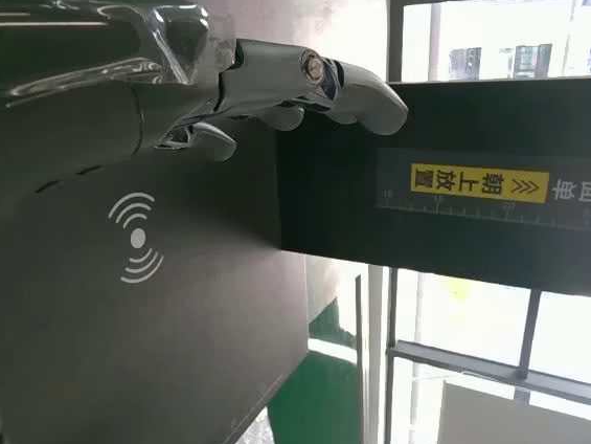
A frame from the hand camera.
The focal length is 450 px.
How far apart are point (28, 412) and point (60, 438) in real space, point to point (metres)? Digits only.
0.027
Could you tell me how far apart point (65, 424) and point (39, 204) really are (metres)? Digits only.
0.116
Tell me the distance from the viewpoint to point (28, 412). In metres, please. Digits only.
0.213
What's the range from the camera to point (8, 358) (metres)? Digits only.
0.203
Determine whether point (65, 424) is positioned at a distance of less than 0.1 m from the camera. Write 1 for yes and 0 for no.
0
